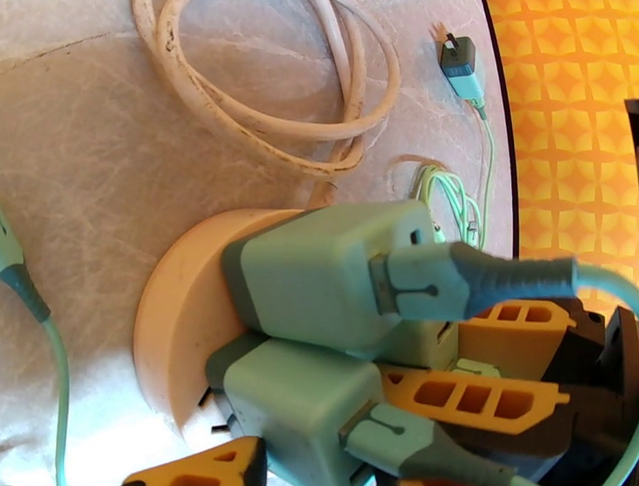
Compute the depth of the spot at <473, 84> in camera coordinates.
Looks like 10.5 in.
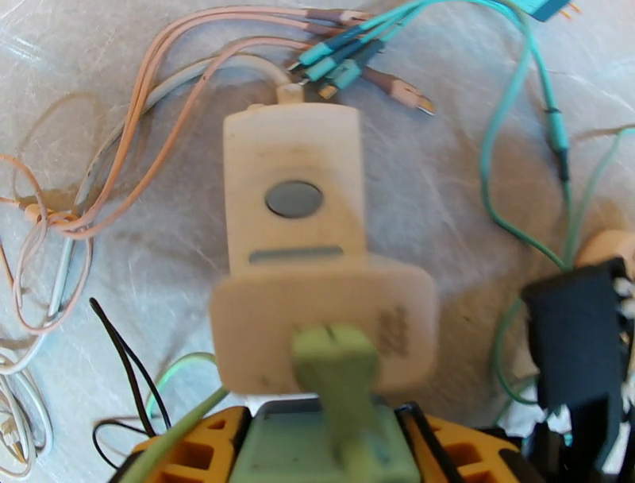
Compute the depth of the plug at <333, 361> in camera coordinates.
Looks like 2.8 in.
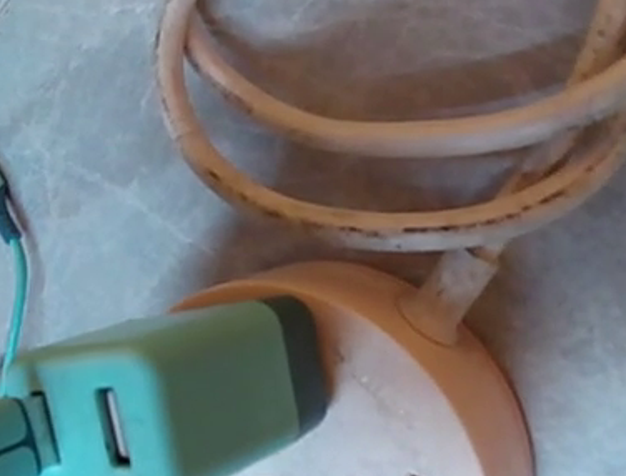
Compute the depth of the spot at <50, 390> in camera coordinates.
Looks like 4.1 in.
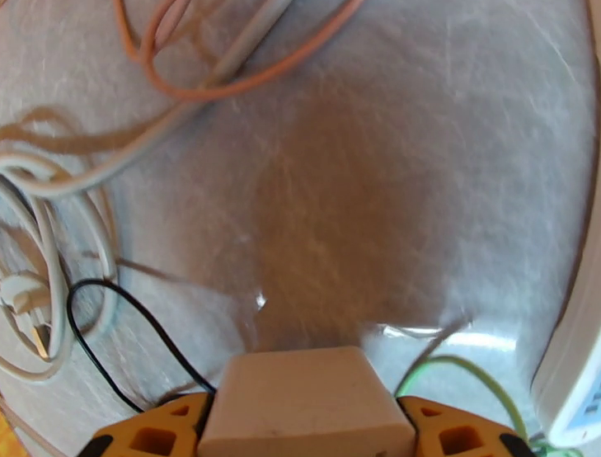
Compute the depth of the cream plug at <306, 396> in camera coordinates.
Looks like 3.2 in.
